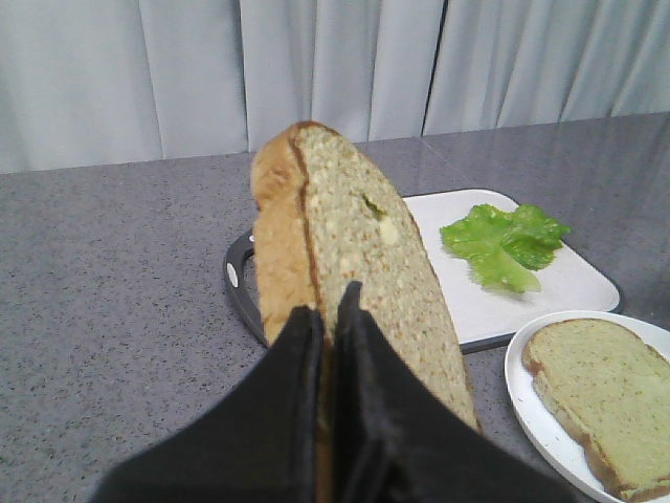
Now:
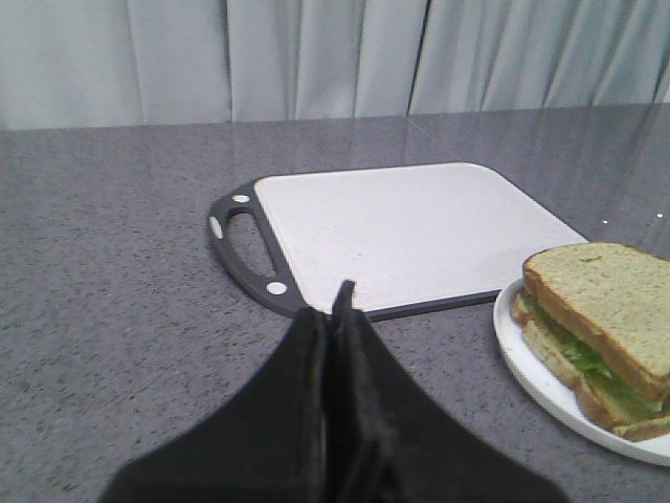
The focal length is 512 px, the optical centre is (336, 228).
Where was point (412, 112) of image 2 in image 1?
[427, 132]
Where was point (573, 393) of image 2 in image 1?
[582, 449]
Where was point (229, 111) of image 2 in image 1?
[246, 140]
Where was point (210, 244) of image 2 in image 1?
[227, 290]
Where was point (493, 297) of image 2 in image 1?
[506, 341]
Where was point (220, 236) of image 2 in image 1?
[235, 284]
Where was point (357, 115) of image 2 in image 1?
[371, 139]
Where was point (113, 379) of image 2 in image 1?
[135, 441]
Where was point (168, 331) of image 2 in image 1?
[186, 387]
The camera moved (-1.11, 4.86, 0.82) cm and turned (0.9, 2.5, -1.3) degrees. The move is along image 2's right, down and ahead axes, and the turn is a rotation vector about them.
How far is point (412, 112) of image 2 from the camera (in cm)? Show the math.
In image 1: (427, 132)
Lens distortion: small
Without the rotation = (427, 132) rotated by (-0.9, -2.5, 1.3) degrees = (406, 143)
Parallax in y = 143 - 112 = 31 px
Pixels from centre = 143 - 228 = -85 px
Depth = (focal length * move down - pixels from centre * move ahead) / parallax = (512 * 4.86 - (-85) * 0.82) / 31 = (2488.32 - (-69.7)) / 31 = 2558.02 / 31 = 82.5 cm
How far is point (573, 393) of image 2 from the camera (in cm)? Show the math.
In image 1: (582, 449)
Lens distortion: small
Without the rotation = (582, 449) rotated by (-0.9, -2.5, 1.3) degrees = (552, 459)
Parallax in y = 459 - 393 = 66 px
Pixels from centre = 459 - 228 = 231 px
Depth = (focal length * move down - pixels from centre * move ahead) / parallax = (512 * 4.86 - 231 * 0.82) / 66 = (2488.32 - 189.42) / 66 = 2298.9 / 66 = 34.8 cm
